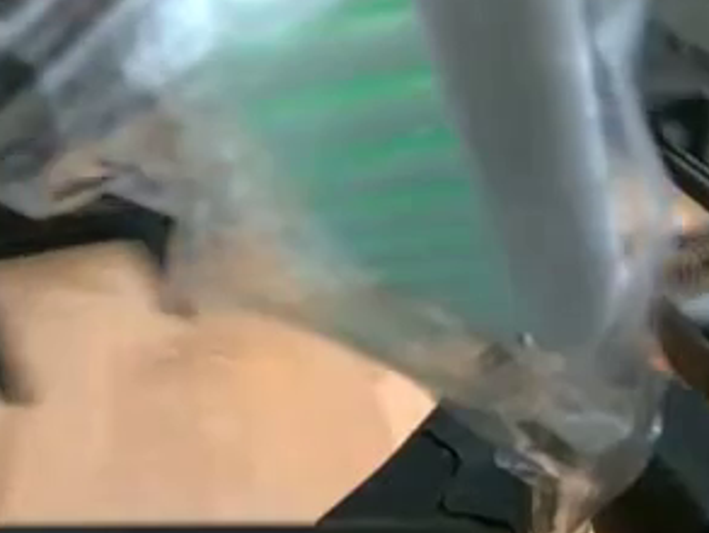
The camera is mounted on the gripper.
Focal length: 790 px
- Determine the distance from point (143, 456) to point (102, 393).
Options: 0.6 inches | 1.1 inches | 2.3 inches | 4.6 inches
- 2.3 inches
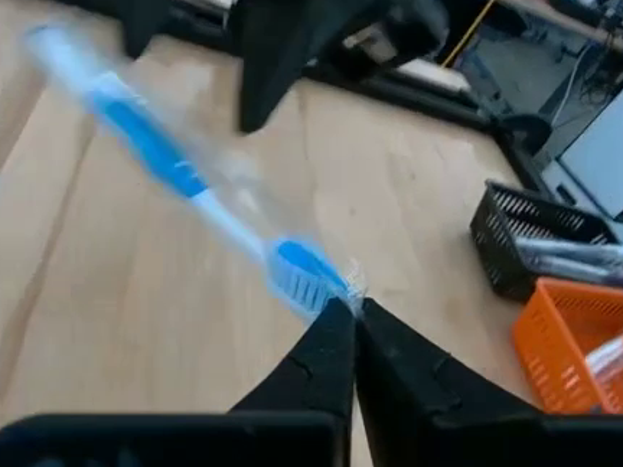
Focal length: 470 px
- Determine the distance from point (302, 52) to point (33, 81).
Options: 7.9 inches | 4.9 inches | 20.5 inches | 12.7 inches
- 12.7 inches
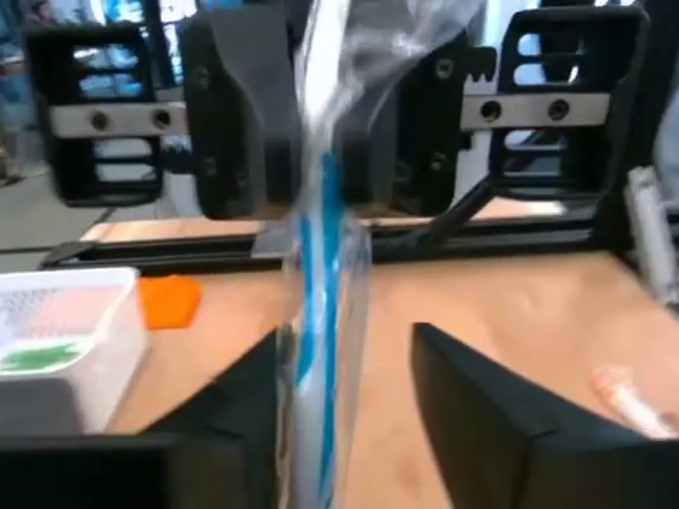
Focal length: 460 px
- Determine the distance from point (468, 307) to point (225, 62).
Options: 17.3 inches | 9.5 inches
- 17.3 inches
